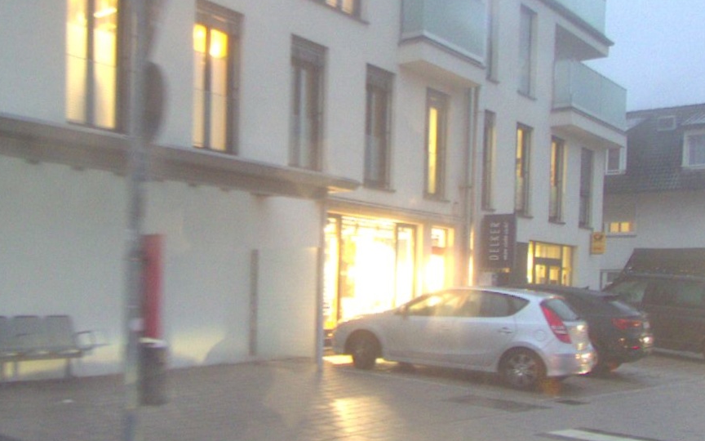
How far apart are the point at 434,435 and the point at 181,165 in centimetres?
490

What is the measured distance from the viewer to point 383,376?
1260 cm

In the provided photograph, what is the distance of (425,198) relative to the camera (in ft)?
63.2

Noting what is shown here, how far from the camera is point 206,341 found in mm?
13093

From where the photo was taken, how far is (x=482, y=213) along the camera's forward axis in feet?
67.3

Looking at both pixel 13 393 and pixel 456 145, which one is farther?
pixel 456 145

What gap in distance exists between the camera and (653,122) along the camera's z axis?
42851 mm

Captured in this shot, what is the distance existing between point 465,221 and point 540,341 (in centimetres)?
846

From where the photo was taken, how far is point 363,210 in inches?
673

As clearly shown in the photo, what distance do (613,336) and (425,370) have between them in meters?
3.61

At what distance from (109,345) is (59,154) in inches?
137

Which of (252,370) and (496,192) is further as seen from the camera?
(496,192)

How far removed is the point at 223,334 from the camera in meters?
13.5

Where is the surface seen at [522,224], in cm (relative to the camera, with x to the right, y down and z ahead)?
(454, 16, 2366)

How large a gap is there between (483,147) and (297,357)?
8038mm

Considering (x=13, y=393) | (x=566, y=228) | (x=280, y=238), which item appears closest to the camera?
(x=13, y=393)

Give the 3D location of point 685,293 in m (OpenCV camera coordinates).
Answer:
(7.72, 1.74, 20.94)

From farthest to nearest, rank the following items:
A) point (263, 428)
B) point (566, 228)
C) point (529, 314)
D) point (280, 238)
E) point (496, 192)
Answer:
point (566, 228) > point (496, 192) > point (280, 238) > point (529, 314) > point (263, 428)

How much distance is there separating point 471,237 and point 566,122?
674cm

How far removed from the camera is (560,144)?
26.7 meters

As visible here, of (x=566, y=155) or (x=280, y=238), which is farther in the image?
(x=566, y=155)

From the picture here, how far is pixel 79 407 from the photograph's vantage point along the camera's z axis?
795cm

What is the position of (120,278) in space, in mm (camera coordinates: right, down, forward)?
(-3420, 795, 11649)
